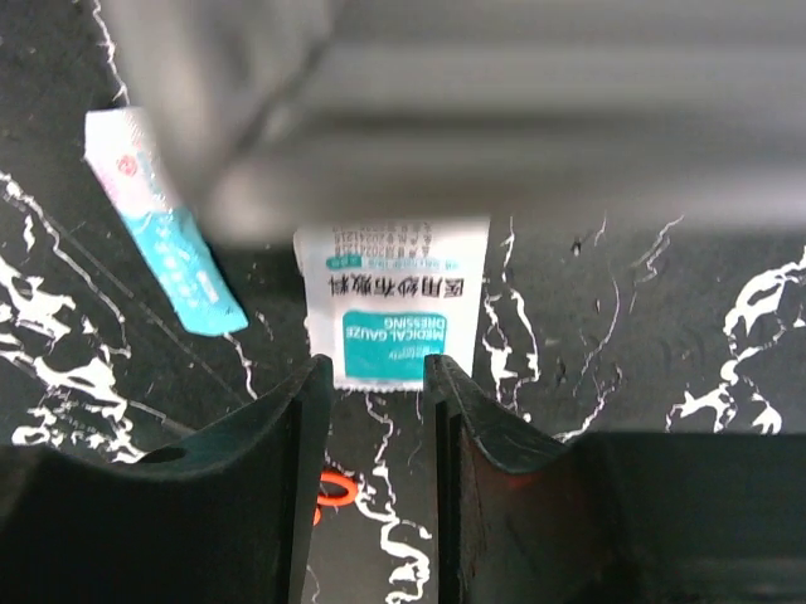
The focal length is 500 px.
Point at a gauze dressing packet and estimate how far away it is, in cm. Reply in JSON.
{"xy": [393, 288], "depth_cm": 16.3}
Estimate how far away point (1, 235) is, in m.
0.15
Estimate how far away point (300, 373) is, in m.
0.12
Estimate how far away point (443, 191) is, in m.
0.14
